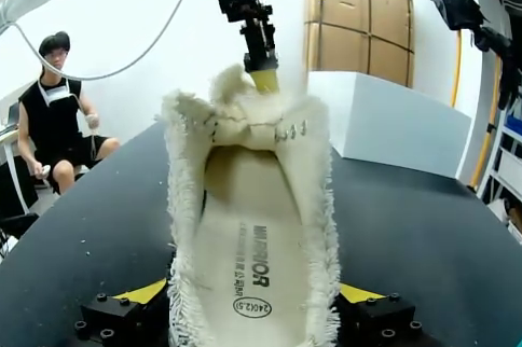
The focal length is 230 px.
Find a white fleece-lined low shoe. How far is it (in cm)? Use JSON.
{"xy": [255, 272], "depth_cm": 11.4}
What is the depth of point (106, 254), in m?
0.14
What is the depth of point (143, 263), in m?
0.14
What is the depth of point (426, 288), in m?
0.13
